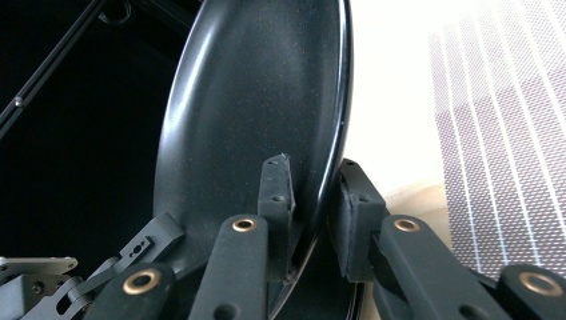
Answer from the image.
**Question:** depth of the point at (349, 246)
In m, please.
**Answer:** 0.078

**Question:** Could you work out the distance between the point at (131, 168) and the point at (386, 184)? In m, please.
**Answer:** 1.298

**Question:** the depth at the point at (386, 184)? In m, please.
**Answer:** 0.229

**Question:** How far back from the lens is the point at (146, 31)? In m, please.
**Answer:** 1.364

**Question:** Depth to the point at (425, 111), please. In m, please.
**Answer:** 0.228

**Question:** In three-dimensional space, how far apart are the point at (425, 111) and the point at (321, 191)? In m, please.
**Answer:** 0.181

